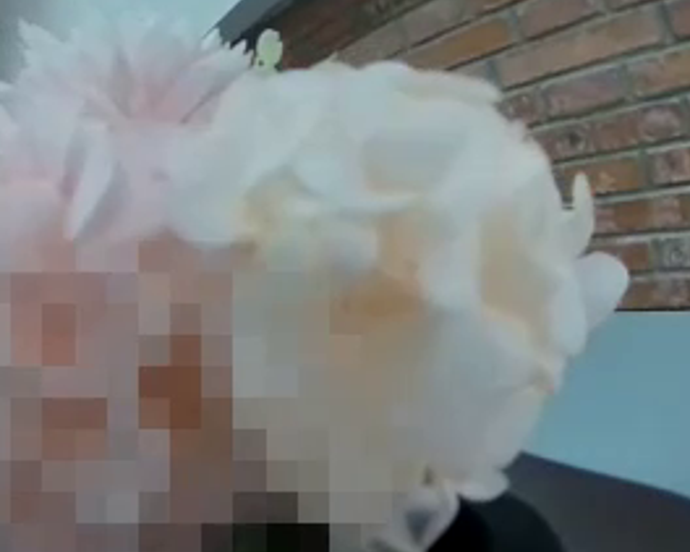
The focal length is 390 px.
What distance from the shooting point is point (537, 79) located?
0.487m

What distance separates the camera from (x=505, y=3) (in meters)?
0.459

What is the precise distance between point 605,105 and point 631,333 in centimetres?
30.4

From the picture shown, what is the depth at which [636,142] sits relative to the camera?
1.450ft

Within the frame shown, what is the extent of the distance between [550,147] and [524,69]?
116 millimetres

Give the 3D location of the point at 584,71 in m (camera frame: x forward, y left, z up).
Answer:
(0.443, -0.321, 0.257)

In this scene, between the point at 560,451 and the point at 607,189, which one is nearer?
the point at 560,451

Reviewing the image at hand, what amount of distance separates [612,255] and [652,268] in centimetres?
5.8

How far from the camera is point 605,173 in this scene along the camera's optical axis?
485 mm

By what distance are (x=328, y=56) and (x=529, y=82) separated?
37.7 cm

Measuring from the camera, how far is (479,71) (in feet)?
1.739

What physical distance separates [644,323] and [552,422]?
0.741ft

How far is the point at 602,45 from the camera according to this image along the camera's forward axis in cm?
41.4

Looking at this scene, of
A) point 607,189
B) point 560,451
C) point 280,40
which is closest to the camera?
point 560,451

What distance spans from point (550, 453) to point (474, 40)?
54.0 centimetres

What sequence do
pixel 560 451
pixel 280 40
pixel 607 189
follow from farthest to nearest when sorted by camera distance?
pixel 280 40, pixel 607 189, pixel 560 451

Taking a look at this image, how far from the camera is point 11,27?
182.3 cm

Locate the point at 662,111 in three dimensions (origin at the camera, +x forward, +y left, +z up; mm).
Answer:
(405, -404, 192)

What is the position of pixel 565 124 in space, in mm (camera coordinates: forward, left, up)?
(489, -308, 200)

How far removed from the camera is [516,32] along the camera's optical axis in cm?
47.1

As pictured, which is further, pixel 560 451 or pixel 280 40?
pixel 280 40

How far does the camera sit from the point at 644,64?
0.393m
